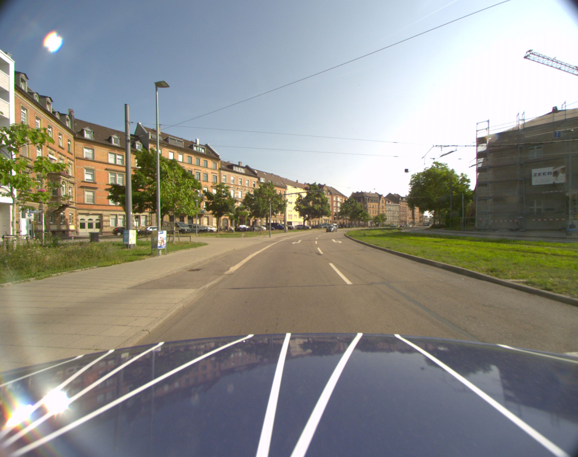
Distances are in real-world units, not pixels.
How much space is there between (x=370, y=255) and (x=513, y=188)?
3010cm

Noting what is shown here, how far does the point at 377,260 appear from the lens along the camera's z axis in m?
9.50

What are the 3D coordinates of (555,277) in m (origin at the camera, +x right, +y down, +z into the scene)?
(7.07, 1.30, 5.65)

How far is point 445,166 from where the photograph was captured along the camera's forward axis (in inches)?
2140

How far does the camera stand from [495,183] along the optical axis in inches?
1083

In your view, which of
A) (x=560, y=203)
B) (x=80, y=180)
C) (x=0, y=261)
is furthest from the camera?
(x=80, y=180)

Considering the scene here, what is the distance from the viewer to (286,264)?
9.14 meters

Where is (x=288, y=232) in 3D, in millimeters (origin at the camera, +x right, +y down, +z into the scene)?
(-279, 778, 42425)

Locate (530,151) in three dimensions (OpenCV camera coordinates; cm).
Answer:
(3316, -1059, 2916)

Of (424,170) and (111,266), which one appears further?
(424,170)

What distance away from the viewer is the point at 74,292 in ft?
17.0

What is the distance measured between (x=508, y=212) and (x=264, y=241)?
31643 mm

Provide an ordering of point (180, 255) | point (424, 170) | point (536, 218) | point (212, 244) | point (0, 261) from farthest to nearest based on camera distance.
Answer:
point (424, 170) > point (536, 218) > point (212, 244) > point (180, 255) > point (0, 261)

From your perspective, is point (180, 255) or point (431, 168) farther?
point (431, 168)

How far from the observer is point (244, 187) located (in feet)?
198

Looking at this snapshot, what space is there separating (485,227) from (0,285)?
3983 cm

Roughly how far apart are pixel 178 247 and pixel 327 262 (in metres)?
11.5

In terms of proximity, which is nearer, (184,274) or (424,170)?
(184,274)

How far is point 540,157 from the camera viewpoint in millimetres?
24652

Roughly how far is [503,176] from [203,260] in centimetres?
3748

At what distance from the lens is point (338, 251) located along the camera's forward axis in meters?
12.9

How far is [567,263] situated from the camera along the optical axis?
740 centimetres

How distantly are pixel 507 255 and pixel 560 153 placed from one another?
26792mm
